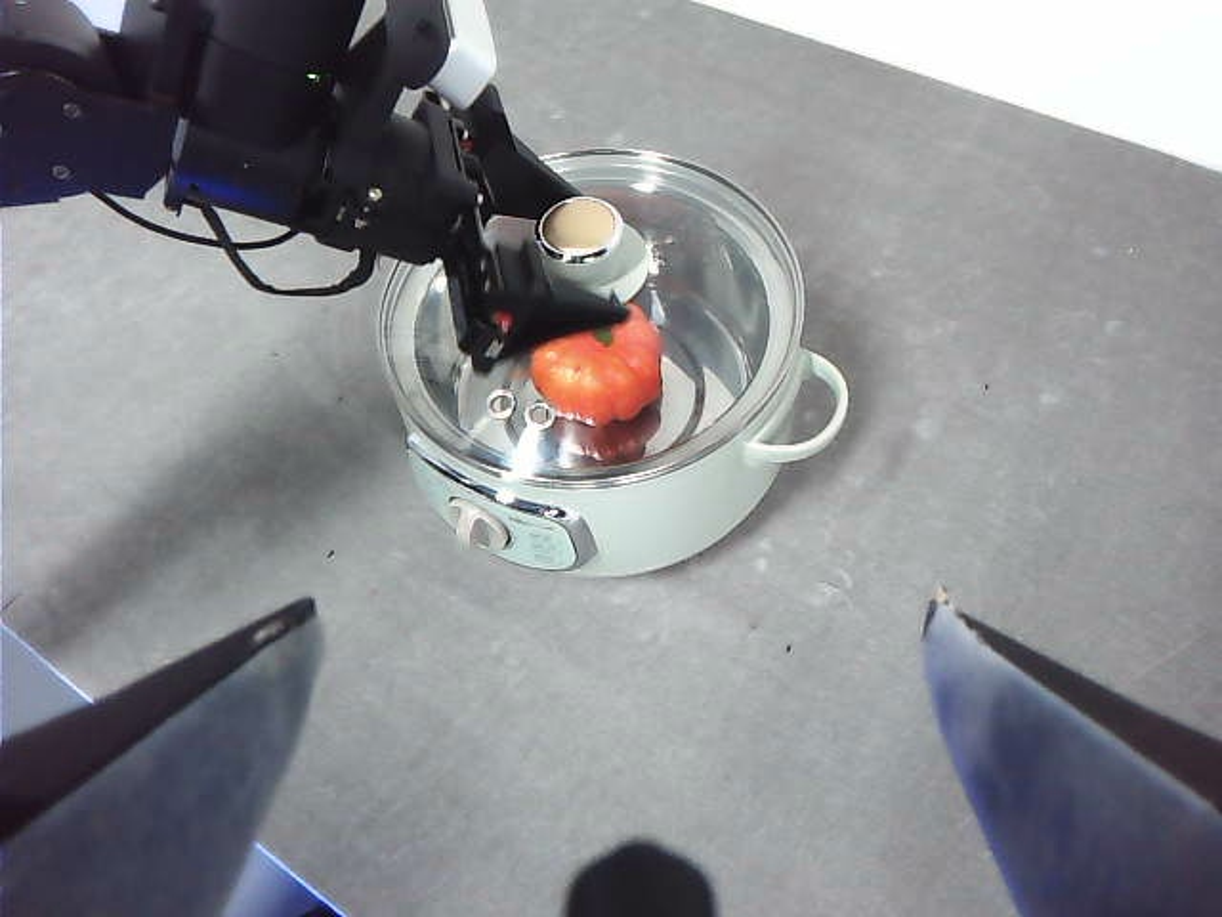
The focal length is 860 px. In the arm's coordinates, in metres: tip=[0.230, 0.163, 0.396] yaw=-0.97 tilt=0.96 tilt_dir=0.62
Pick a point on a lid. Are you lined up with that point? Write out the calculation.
Lid: pixel (718, 295)
Spot straight below the gripper: (635, 912)
Gap right in the picture ≈ 0.054 m
Gap up in the picture ≈ 0.337 m
Picture right, in the arm's axes = (cos(yaw), sin(yaw)) = (cos(-0.97), sin(-0.97)) = (0.565, -0.825)
Picture up, in the arm's axes = (-sin(yaw), cos(yaw)) = (0.825, 0.565)
Move = gap right × picture right + gap up × picture up = 0.054 × (0.565, -0.825) + 0.337 × (0.825, 0.565) = (0.309, 0.146) m
Target = tip + move = (0.230, 0.163) + (0.309, 0.146) = (0.539, 0.309) m
Length of the move = √(0.309² + 0.146²) = 0.342 m
Lined up (within 0.02 m)? 0.342 ≥ 0.02, so no
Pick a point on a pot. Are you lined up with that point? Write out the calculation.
Pot: pixel (548, 491)
Spot straight below the gripper: (635, 912)
Gap right in the picture ≈ -0.045 m
Gap up in the picture ≈ 0.182 m
Picture right, in the arm's axes = (cos(yaw), sin(yaw)) = (cos(-0.97), sin(-0.97)) = (0.565, -0.825)
Picture up, in the arm's axes = (-sin(yaw), cos(yaw)) = (0.825, 0.565)
Move = gap right × picture right + gap up × picture up = -0.045 × (0.565, -0.825) + 0.182 × (0.825, 0.565) = (0.125, 0.140) m
Target = tip + move = (0.230, 0.163) + (0.125, 0.140) = (0.355, 0.303) m
Length of the move = √(0.125² + 0.140²) = 0.188 m
Lined up (within 0.02 m)? 0.188 ≥ 0.02, so no
